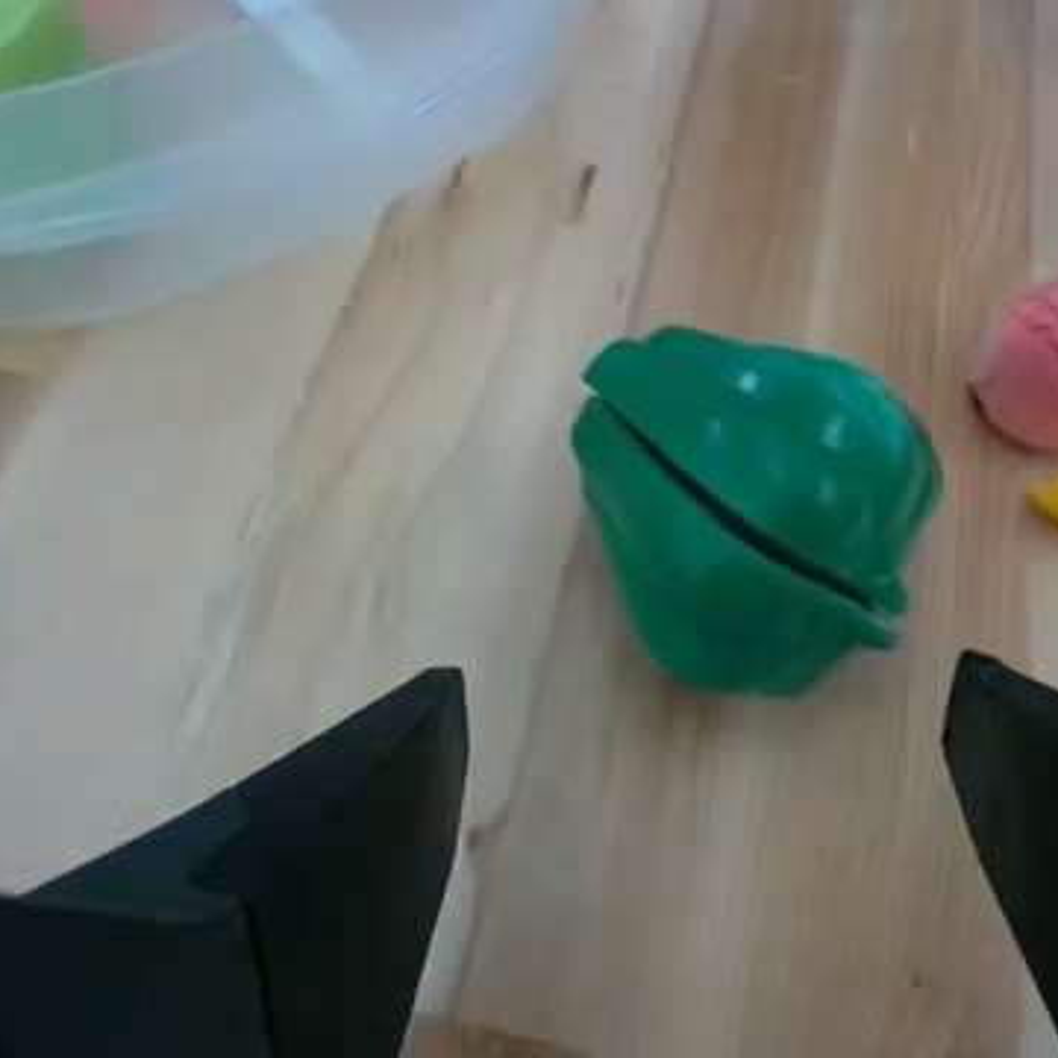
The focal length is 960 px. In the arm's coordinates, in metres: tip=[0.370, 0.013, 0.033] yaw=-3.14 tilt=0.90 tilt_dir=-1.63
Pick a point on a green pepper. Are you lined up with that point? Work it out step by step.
Green pepper: at (756, 506)
Going straight down, the gripper lands at: (664, 797)
Gap right in the image ≈ 0.008 m
Gap up in the image ≈ 0.025 m
Image right, in the arm's axes = (cos(yaw), sin(yaw)) = (cos(-3.14), sin(-3.14)) = (-1.000, -0.002)
Image up, in the arm's axes = (-sin(yaw), cos(yaw)) = (0.002, -1.000)
Move = gap right * image right + gap up * image up = 0.008 * (-1.000, -0.002) + 0.025 * (0.002, -1.000) = (-0.008, -0.025) m
New position = tip + move = (0.370, 0.013) + (-0.008, -0.025) = (0.362, -0.012) m
Length of the move = sqrt((-0.008)^2 + (-0.025)^2) = 0.026 m
Lined up (within 0.02 m)? 0.026 >= 0.02, so no
